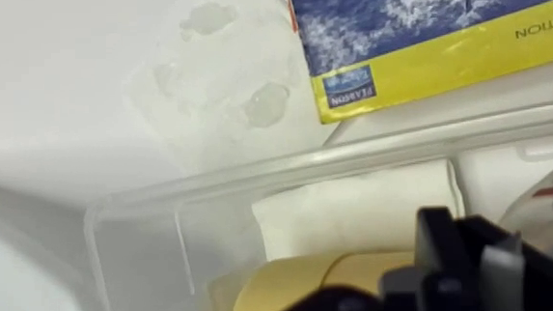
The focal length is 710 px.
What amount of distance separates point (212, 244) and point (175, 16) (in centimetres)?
13.8

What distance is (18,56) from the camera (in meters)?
0.51

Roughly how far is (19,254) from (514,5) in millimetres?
295

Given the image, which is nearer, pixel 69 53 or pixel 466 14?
pixel 466 14

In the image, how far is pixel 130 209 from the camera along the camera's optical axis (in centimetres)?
33.8

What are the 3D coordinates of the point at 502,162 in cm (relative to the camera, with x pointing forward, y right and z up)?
(34.2, 11.1, -0.4)

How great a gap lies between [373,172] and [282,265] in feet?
0.23

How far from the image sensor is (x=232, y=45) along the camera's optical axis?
415 millimetres

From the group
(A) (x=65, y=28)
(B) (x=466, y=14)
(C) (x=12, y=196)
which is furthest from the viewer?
(C) (x=12, y=196)

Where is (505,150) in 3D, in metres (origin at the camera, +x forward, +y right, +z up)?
(0.341, 0.112, 0.003)

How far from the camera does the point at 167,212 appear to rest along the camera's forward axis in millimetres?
378

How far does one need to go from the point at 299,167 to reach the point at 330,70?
0.08m

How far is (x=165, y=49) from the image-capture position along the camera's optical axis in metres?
0.44

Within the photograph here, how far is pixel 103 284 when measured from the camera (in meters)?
0.34

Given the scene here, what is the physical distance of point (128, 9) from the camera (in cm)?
45.2

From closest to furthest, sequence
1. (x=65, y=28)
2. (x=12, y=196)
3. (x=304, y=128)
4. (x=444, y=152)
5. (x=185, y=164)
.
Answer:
(x=444, y=152)
(x=304, y=128)
(x=185, y=164)
(x=65, y=28)
(x=12, y=196)

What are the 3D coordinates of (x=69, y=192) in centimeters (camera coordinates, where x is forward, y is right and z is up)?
(50.9, -14.5, -2.6)

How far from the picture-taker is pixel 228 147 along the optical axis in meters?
0.43

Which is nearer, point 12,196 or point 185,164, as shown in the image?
point 185,164

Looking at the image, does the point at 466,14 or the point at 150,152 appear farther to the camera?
the point at 150,152

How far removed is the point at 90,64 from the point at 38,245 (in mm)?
130

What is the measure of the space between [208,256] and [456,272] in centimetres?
29.4

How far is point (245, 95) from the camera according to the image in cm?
41.6
